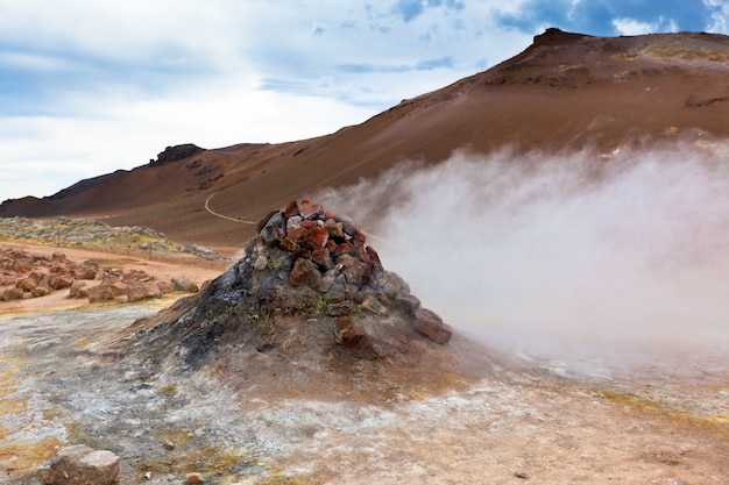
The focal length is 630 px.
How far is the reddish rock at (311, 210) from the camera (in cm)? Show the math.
Edge pixels: (299, 209), (323, 209)
Real span: about 24.7 cm
Span in pixels = 323 - 299 = 24 px
Depth = focal length * real span / span in pixels = 630 * 24.7 / 24 = 648.4 cm
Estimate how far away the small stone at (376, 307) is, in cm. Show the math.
Edge pixels: (361, 302), (388, 313)
Real span: about 26.1 cm
Span in pixels = sqrt((388 - 361)^2 + (313 - 302)^2) = 29 px
Depth = focal length * real span / span in pixels = 630 * 26.1 / 29 = 567.0 cm
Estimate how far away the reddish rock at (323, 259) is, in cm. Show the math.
Edge pixels: (317, 248), (326, 271)
Real span: about 23.2 cm
Span in pixels = sqrt((326 - 317)^2 + (271 - 248)^2) = 25 px
Depth = focal length * real span / span in pixels = 630 * 23.2 / 25 = 584.6 cm
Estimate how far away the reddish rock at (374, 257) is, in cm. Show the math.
Edge pixels: (366, 245), (382, 269)
Real span: about 28.4 cm
Span in pixels = sqrt((382 - 366)^2 + (269 - 245)^2) = 29 px
Depth = focal length * real span / span in pixels = 630 * 28.4 / 29 = 617.0 cm
